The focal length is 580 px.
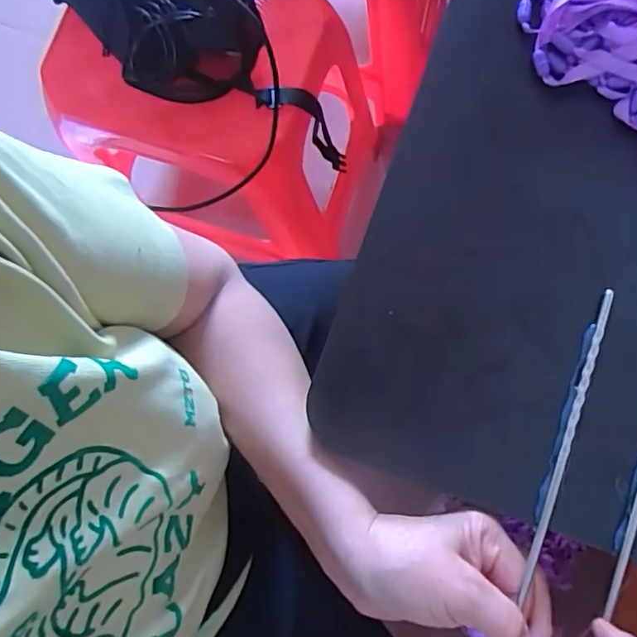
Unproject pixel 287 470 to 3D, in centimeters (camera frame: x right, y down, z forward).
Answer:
(-1.7, 8.9, 34.5)

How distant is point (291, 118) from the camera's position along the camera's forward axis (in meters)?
0.68

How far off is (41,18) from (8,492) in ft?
6.07

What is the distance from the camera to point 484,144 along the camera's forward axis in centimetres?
35.1

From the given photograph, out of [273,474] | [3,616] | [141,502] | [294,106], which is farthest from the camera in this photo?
[294,106]

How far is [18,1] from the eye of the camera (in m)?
1.68

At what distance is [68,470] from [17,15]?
6.117 feet

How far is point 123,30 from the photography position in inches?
25.54

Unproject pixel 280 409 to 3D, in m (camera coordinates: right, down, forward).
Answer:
(-0.022, 0.055, 0.360)

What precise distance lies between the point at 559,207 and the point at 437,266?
84 millimetres

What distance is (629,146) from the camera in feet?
1.15

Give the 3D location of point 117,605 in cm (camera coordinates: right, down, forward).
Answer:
(-9.3, 13.4, 28.6)

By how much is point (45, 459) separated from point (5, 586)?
4.6cm

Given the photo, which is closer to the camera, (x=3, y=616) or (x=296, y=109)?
(x=3, y=616)

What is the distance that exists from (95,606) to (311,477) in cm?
12.2

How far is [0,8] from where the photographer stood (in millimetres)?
1700

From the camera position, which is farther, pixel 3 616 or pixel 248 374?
pixel 248 374

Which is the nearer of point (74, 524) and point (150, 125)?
point (74, 524)

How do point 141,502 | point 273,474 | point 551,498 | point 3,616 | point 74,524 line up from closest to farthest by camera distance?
point 3,616 → point 74,524 → point 141,502 → point 551,498 → point 273,474

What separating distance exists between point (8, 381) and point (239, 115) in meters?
0.53

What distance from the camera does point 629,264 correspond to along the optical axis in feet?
1.09

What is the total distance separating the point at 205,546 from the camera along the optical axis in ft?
1.19

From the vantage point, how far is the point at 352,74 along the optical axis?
78.4 cm
